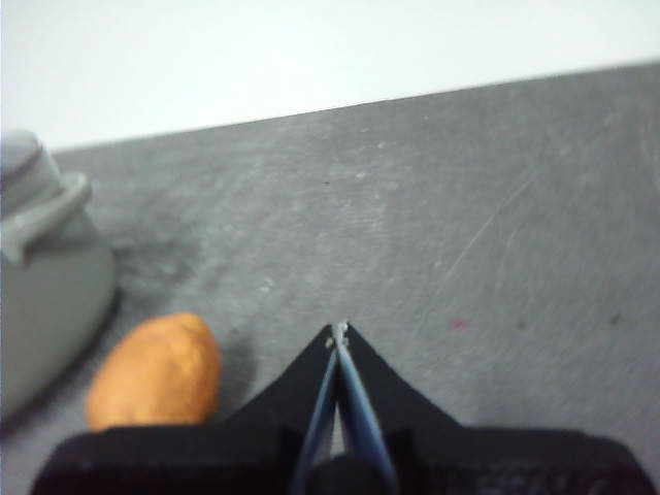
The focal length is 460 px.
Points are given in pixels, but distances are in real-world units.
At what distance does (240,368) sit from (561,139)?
1.336ft

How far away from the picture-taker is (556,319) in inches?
11.37

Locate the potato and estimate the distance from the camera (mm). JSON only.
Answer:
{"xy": [156, 374], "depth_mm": 247}

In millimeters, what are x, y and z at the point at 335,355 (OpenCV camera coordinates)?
(-1, 26, 109)

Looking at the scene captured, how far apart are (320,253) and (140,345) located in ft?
0.595

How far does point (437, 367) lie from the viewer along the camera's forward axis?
10.90 inches

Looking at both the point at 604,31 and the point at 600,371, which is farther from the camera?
the point at 604,31

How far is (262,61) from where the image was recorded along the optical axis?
752 millimetres

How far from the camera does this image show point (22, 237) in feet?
0.903

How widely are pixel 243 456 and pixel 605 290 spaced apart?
1.009 ft

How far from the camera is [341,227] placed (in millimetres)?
439

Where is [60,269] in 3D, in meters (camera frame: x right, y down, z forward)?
(-0.186, 0.016, 0.314)

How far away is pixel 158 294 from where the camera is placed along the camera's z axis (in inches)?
16.01

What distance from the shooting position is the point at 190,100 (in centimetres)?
81.2

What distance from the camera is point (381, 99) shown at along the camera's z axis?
0.760 m

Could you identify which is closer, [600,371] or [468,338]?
[600,371]

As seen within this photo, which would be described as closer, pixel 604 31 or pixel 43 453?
pixel 43 453

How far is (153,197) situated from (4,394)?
0.357 m
